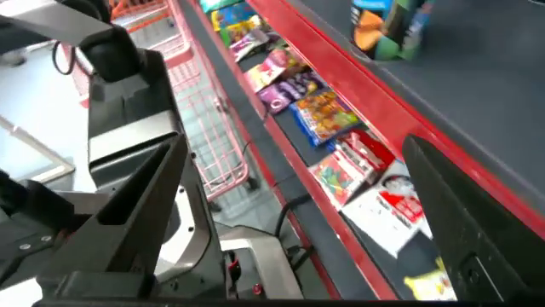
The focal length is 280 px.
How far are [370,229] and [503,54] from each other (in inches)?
16.69

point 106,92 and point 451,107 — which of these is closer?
point 451,107

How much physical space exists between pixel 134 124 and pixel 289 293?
659 millimetres

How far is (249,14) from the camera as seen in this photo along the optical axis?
44.54 inches

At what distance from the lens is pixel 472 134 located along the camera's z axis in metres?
0.194

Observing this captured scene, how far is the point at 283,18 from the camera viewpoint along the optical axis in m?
0.360

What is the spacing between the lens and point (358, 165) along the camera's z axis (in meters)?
0.637

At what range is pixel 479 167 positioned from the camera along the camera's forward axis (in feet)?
0.599

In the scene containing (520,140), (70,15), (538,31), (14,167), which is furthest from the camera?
(14,167)

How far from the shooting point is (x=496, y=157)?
180 mm

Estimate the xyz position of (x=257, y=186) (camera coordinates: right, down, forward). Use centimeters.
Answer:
(-5.7, 15.9, 129.1)

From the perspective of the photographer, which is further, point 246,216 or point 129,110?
point 246,216

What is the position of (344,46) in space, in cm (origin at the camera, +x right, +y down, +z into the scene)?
(7.7, -10.9, 28.4)

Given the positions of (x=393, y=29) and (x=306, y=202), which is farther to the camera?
(x=306, y=202)

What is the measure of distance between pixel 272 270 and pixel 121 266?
86.6 cm

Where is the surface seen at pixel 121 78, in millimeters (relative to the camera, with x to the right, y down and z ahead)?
(-269, -134, 501)

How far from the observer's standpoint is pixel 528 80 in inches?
8.53

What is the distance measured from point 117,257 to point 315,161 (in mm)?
650

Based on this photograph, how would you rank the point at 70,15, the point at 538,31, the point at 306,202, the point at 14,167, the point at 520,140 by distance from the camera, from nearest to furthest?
the point at 520,140 → the point at 538,31 → the point at 70,15 → the point at 306,202 → the point at 14,167

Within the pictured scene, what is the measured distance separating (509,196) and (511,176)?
0.013 m

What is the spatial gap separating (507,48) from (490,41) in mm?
15

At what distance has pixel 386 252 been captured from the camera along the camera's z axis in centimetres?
55.8

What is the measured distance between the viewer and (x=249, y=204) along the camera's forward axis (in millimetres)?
1261
